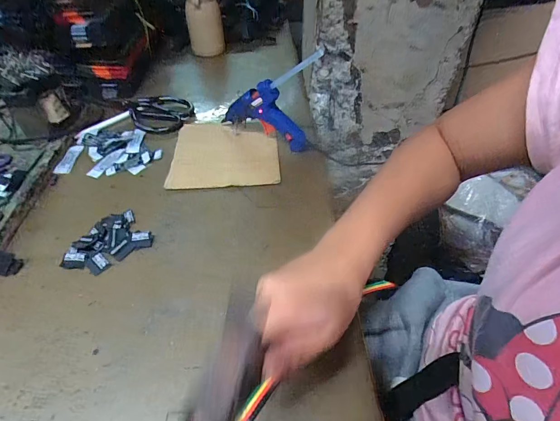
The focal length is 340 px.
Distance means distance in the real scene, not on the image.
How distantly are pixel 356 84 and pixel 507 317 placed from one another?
0.40 meters

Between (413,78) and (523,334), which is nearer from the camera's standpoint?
(523,334)

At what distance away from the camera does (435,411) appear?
1.106 feet

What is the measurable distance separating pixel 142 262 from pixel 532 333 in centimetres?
35.1

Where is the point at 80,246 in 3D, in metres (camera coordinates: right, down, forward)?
(-0.226, 0.041, 0.380)

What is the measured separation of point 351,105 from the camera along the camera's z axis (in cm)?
54.9

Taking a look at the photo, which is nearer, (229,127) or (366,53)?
(366,53)

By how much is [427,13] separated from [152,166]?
0.43 m

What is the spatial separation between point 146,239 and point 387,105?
41.3cm

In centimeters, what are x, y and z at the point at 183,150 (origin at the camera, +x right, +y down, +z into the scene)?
(-14.7, -9.1, 51.1)

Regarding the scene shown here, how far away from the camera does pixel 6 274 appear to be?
0.36m

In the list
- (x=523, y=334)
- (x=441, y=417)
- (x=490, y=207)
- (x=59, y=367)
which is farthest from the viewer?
(x=490, y=207)

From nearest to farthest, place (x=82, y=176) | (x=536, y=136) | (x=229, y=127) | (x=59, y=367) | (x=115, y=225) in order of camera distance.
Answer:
(x=536, y=136) → (x=59, y=367) → (x=115, y=225) → (x=82, y=176) → (x=229, y=127)

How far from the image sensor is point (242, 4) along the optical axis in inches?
33.01

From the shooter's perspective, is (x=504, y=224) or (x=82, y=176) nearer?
(x=82, y=176)

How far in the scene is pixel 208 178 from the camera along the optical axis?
1.511 ft

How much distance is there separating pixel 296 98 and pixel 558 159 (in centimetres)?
44.7

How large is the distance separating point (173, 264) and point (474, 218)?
0.64 m

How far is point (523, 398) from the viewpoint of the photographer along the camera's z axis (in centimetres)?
22.4

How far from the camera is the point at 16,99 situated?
0.47m

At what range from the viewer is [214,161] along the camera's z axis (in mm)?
487

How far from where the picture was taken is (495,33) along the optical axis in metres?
0.57

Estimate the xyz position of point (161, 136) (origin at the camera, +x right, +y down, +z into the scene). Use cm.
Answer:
(-19.1, -11.9, 54.1)
